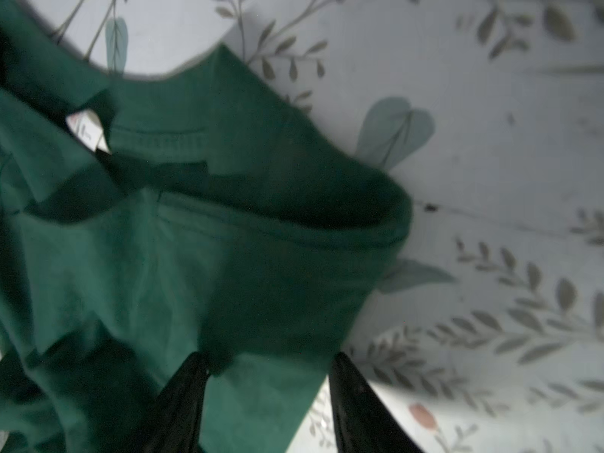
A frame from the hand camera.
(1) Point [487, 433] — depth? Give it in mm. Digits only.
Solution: 91
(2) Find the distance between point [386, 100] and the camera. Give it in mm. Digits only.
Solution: 79
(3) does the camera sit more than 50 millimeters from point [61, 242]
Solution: yes
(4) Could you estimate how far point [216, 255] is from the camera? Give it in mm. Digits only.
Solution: 85
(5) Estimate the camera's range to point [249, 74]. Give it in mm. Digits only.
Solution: 80
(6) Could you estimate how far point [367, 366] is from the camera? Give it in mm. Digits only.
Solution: 98
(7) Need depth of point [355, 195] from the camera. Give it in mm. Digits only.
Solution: 82
